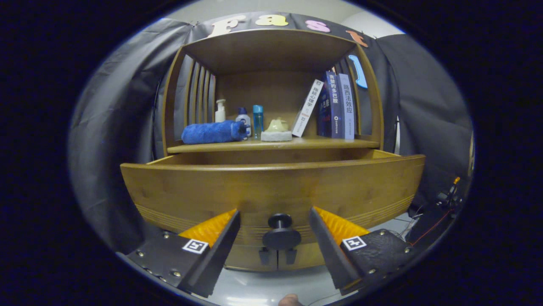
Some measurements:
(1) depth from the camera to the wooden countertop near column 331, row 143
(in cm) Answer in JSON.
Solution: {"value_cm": 28.0}
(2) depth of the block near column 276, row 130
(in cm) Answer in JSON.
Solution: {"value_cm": 31.1}
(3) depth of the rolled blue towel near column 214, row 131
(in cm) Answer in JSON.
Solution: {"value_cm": 31.7}
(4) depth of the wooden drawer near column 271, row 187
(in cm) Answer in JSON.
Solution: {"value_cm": 14.1}
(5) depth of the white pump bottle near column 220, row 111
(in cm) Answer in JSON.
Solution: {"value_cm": 49.8}
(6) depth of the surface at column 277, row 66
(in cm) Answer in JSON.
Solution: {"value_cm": 48.9}
